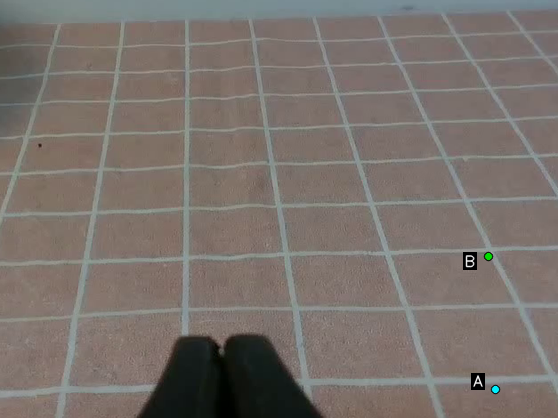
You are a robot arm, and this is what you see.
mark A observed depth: 0.314 meters
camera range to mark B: 0.378 meters
